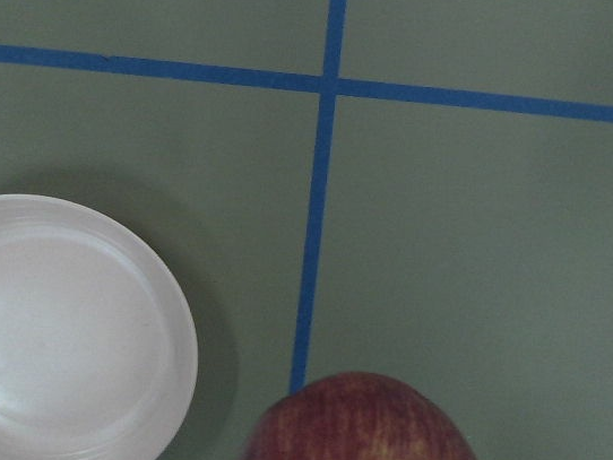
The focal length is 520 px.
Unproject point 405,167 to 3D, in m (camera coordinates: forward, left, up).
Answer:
(0.341, -0.065, 0.041)

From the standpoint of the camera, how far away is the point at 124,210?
33.9 centimetres

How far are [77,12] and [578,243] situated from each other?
0.35 meters

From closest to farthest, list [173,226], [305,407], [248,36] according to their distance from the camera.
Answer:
[305,407], [248,36], [173,226]

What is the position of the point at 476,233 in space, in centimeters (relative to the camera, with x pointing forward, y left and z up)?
(35.2, -11.5, -0.2)

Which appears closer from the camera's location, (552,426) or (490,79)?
(490,79)

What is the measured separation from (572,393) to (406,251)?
0.17 meters

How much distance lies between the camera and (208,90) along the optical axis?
32.6cm

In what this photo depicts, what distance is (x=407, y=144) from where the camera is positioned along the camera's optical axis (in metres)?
0.34

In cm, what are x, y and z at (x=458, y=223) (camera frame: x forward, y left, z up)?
(35.0, -10.2, 0.5)

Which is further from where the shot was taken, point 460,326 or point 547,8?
point 460,326

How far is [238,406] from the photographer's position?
37.0cm

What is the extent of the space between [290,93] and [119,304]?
0.575ft

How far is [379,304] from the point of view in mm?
359

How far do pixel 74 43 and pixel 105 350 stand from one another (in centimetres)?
19.6

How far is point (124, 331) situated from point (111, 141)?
4.87 inches

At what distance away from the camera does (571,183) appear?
1.143ft

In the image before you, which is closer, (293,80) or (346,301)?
(293,80)

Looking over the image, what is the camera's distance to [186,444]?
0.38m

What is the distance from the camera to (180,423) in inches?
13.58

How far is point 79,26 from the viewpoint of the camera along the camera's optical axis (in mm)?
315

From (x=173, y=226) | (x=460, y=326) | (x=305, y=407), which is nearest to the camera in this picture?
(x=305, y=407)

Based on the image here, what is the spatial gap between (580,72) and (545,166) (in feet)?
0.21
